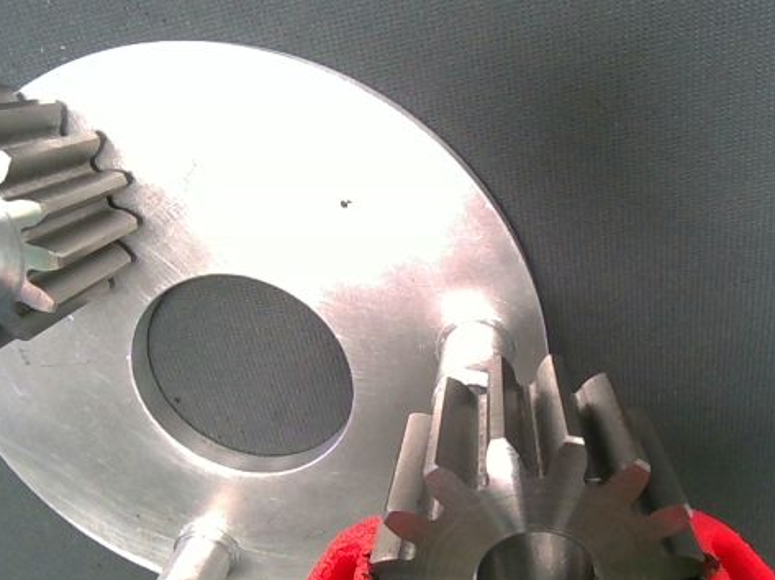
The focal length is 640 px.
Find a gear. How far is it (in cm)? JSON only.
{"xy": [523, 548], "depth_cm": 8.6}
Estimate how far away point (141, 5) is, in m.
0.11
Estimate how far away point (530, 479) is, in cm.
7.2
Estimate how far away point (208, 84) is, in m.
0.11
